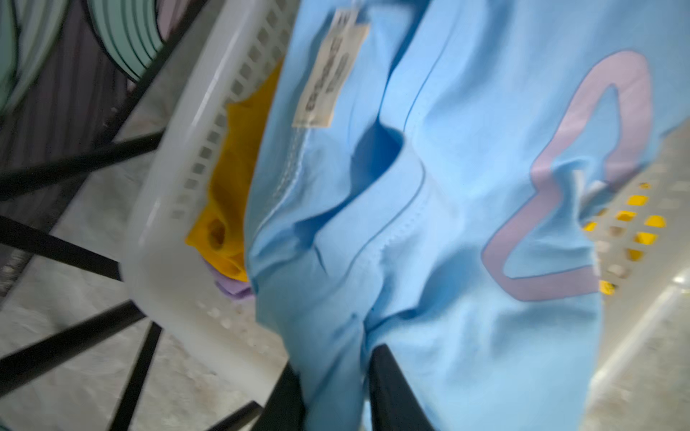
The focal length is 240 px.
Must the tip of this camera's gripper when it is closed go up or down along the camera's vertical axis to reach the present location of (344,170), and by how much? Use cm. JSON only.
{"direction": "up", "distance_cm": 6.8}

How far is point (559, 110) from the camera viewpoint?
5.26 inches

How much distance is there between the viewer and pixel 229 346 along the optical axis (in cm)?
14.7

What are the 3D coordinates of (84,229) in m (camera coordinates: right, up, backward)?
(-0.285, -0.014, -0.266)

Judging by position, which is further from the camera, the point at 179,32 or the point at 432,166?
the point at 179,32

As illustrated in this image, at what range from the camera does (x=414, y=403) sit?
6.3 centimetres

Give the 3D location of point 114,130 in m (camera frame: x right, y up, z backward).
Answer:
(-0.248, 0.087, -0.262)

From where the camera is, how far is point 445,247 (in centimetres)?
12.7

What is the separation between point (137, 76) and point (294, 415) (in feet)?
1.10

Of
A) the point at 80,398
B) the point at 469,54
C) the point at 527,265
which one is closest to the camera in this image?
the point at 469,54

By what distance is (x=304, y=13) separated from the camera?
103 mm

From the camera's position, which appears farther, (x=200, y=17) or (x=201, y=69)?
(x=200, y=17)

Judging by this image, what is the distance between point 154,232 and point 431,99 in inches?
6.86

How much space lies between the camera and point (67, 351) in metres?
0.16

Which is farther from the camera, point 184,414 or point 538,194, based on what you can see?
point 184,414

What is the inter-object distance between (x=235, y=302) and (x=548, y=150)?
0.22 m

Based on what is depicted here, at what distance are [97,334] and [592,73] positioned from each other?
1.154ft

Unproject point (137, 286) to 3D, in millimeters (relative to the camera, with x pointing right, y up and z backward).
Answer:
(-125, -40, -147)

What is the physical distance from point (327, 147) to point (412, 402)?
0.270 feet

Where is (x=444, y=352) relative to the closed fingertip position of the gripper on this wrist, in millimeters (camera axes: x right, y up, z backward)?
(48, -11, -20)

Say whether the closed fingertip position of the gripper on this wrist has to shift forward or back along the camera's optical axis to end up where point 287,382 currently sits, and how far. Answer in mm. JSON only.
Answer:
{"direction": "back", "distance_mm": 26}

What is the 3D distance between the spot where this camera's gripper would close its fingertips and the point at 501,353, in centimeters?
8.6

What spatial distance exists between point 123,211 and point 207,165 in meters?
0.18

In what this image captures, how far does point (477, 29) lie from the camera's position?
11.5 centimetres

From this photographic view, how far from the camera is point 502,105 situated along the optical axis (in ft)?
0.41

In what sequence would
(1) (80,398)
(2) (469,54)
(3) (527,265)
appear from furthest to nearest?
1. (1) (80,398)
2. (3) (527,265)
3. (2) (469,54)

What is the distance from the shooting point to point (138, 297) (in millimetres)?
147
